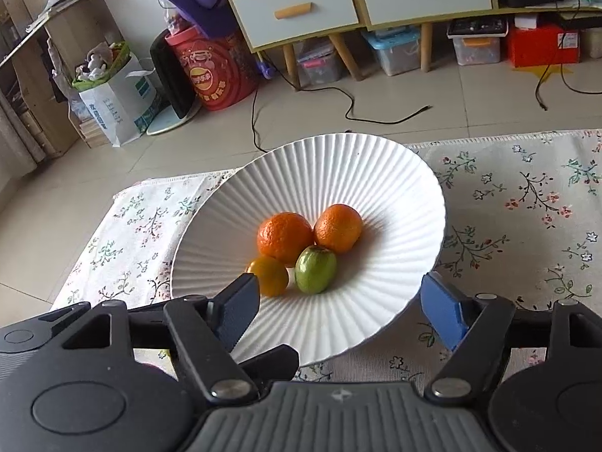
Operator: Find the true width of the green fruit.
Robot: 0.027m
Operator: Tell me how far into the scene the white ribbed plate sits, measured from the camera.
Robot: 0.302m
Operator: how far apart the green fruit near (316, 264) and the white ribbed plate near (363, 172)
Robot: 0.093m
